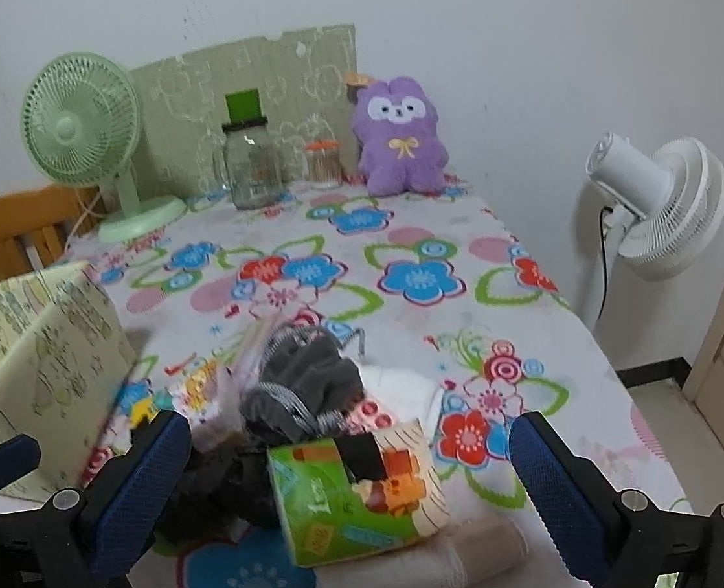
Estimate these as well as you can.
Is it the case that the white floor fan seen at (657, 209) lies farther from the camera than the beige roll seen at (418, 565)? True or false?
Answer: true
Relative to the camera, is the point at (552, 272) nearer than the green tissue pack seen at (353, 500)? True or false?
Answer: false
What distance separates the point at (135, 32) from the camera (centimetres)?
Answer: ~54.2 cm
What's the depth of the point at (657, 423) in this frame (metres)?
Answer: ~0.952 m
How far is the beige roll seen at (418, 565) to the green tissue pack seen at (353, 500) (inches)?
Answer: ~1.6 in
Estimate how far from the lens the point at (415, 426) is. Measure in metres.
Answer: ~0.184 m
